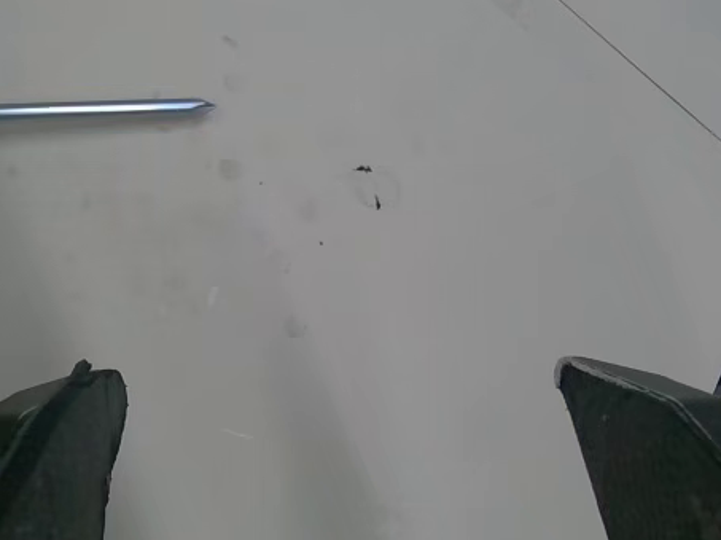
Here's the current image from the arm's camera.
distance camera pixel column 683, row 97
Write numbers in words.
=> twenty-six centimetres
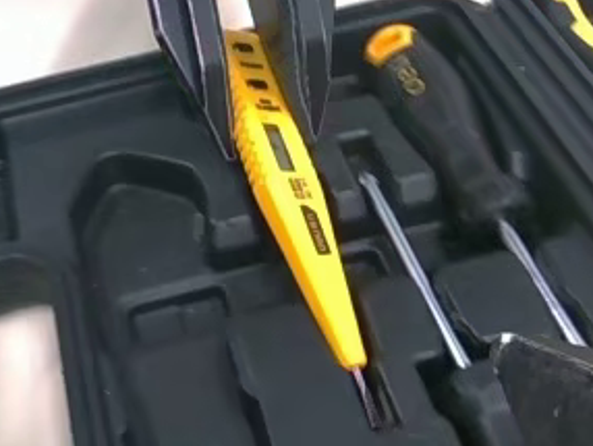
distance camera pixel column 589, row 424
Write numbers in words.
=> eight centimetres
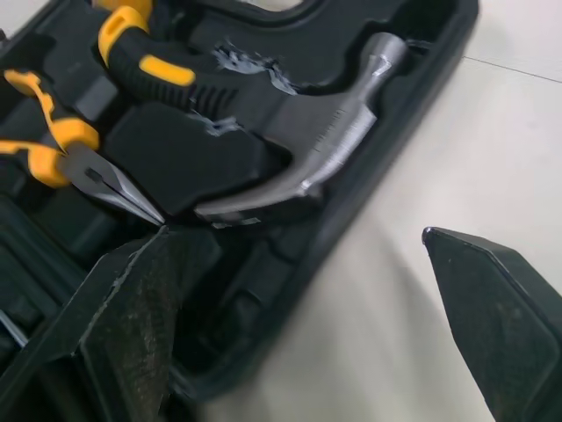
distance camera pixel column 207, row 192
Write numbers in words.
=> thirteen centimetres
